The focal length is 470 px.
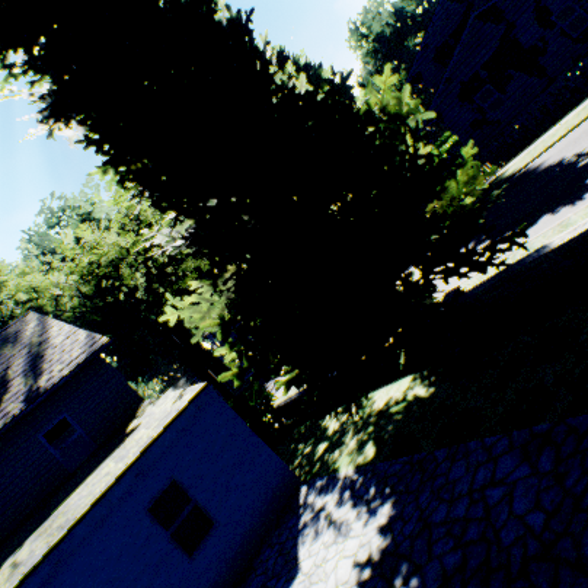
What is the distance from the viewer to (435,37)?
3374 centimetres

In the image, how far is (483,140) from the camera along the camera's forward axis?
2673 cm

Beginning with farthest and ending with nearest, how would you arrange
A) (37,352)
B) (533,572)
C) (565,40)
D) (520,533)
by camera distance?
(565,40), (37,352), (520,533), (533,572)

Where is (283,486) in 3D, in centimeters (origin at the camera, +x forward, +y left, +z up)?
(1231, 33, -477)

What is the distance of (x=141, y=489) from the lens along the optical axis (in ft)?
35.6

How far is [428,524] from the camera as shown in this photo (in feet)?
22.7

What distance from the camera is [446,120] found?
1061 inches

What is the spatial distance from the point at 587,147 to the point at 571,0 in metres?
13.8

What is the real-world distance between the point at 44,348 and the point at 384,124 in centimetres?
1503

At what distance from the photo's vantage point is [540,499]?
222 inches

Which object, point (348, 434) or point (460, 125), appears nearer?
point (348, 434)

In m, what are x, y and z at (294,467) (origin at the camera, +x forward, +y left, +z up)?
(13.76, 0.04, -4.81)

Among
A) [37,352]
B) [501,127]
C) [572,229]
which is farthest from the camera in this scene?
[501,127]

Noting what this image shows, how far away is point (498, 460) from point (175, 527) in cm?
745

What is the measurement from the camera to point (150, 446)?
1122 centimetres

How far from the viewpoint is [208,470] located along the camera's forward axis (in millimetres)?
11659

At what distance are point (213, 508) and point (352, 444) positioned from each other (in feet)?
11.8

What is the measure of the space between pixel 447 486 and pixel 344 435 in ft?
17.7

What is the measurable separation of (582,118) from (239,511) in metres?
17.7

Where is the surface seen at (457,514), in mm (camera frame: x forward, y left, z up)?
(6585, -2106, -2827)

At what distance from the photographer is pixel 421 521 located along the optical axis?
7.10 m

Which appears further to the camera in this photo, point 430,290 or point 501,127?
point 501,127

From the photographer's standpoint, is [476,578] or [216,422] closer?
[476,578]
